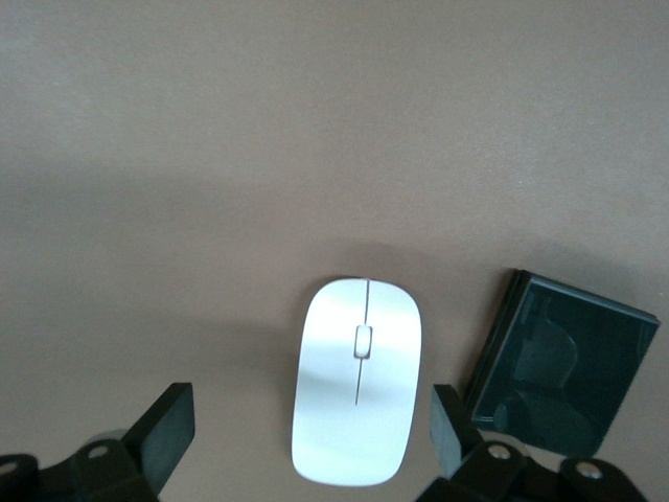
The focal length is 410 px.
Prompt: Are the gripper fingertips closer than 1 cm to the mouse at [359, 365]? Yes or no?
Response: No

